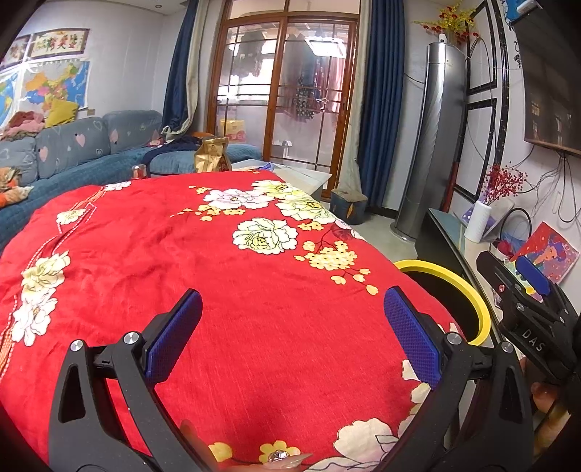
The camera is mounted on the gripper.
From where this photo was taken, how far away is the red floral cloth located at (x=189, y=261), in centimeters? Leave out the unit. 28.9
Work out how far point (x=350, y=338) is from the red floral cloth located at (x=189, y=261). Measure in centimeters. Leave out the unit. 23.0
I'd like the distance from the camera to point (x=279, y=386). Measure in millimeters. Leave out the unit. 153
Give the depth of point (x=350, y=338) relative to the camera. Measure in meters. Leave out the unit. 0.206
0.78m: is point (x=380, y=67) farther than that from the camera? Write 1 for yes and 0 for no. 1
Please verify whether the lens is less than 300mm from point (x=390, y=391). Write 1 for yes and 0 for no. 1
